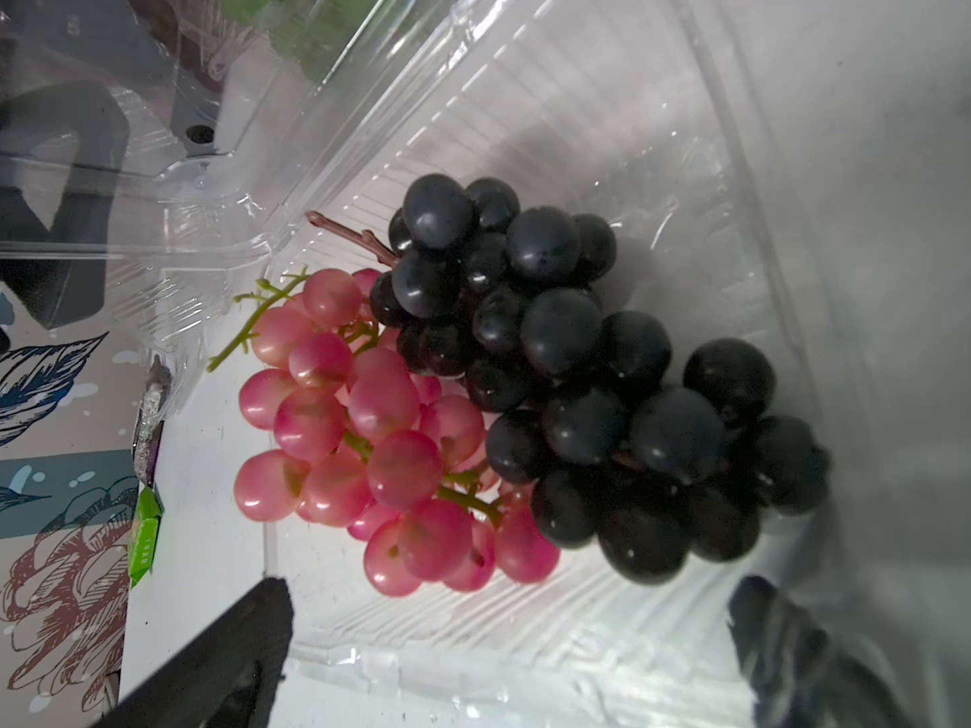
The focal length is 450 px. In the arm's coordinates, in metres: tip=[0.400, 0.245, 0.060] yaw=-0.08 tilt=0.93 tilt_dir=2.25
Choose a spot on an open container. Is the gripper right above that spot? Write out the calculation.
Open container: at (636, 122)
Spot straight below the gripper: (621, 555)
Gap right in the image ~ 0.013 m
Gap up in the image ~ 0.117 m
Image right, in the arm's axes = (cos(yaw), sin(yaw)) = (cos(-0.08), sin(-0.08)) = (0.997, -0.080)
Image up, in the arm's axes = (-sin(yaw), cos(yaw)) = (0.080, 0.997)
Move = gap right * image right + gap up * image up = 0.013 * (0.997, -0.080) + 0.117 * (0.080, 0.997) = (0.022, 0.116) m
New position = tip + move = (0.400, 0.245) + (0.022, 0.116) = (0.422, 0.361) m
Distance to move = sqrt(0.022**2 + 0.116**2) = 0.118 m
Lined up (within 0.02 m)? 0.118 >= 0.02, so no
